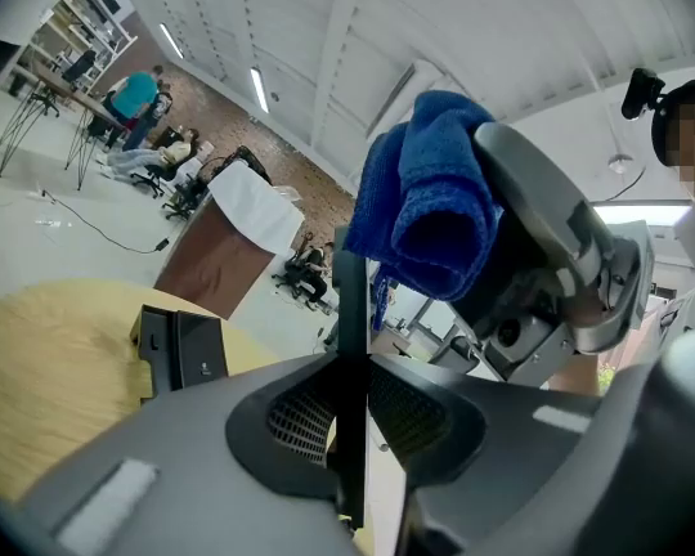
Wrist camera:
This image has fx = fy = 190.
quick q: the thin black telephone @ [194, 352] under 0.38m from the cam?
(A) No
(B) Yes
(B) Yes
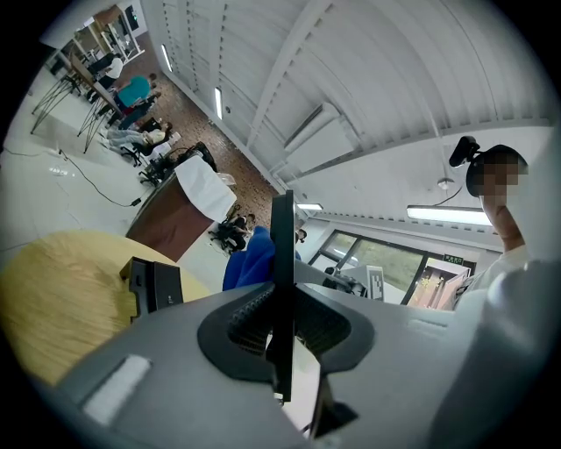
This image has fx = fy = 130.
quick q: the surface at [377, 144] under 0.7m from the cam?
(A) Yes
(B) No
(B) No
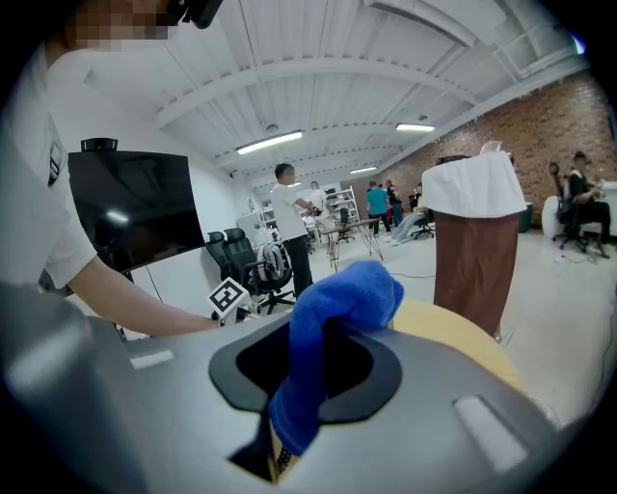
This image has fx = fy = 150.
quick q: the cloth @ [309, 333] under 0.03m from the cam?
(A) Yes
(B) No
(B) No
